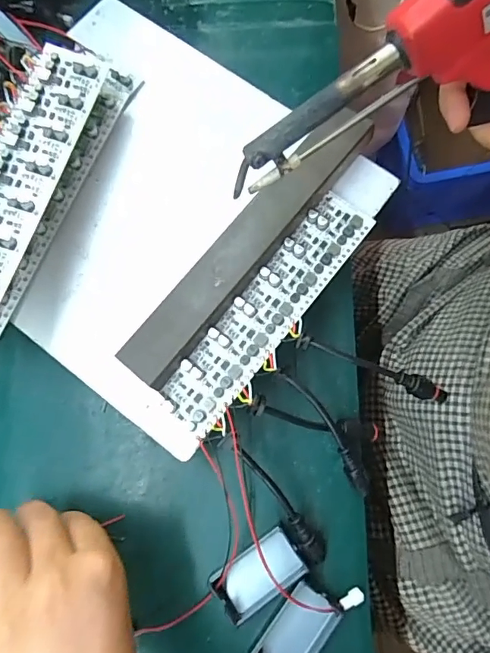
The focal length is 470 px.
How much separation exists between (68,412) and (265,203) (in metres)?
0.184

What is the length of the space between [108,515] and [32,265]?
0.521 ft

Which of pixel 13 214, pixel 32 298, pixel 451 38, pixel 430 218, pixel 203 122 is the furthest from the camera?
pixel 430 218

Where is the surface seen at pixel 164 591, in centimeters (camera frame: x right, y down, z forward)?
(-4.7, 15.6, 28.2)

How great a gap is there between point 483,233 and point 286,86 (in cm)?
23.7

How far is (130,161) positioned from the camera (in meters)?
0.317

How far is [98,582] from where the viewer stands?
0.712 ft

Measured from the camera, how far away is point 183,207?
315 millimetres

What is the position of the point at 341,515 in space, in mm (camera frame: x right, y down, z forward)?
(59, 115, 285)

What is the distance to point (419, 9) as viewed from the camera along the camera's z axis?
0.649 ft

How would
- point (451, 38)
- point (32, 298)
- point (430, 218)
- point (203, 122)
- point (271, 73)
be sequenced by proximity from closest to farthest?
point (451, 38), point (32, 298), point (203, 122), point (271, 73), point (430, 218)

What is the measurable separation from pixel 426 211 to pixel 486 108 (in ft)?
2.516

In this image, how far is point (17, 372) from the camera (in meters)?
0.316

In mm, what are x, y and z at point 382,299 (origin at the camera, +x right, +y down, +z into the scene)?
(128, -25, 427)

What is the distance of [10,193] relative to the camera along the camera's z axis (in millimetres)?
263

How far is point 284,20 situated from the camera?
0.367 m

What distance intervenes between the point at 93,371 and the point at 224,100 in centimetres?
20.0

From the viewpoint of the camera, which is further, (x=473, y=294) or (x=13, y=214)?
(x=473, y=294)

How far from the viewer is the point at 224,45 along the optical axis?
36.8 cm

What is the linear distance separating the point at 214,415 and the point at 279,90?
0.256 meters

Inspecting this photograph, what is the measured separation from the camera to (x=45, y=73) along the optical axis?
0.278m

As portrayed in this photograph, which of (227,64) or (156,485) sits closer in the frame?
(156,485)

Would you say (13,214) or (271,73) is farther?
(271,73)
